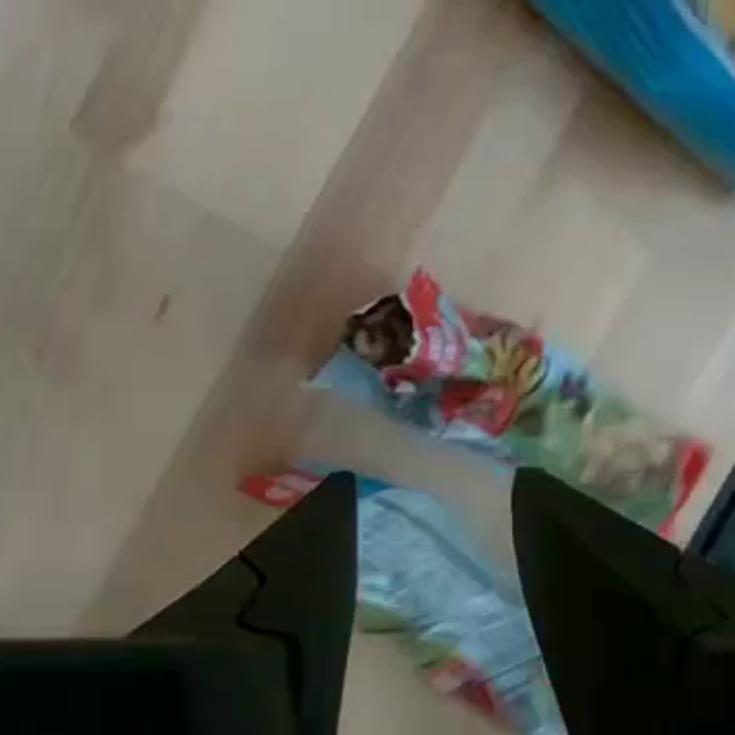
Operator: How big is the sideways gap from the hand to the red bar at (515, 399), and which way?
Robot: 2.3 centimeters right
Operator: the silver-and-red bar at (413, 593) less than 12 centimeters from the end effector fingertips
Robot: yes
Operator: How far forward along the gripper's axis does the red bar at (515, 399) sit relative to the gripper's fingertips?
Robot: 4.1 centimeters
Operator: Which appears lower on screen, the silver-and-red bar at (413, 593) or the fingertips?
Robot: the silver-and-red bar at (413, 593)
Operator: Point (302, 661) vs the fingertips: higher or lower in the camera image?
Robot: lower
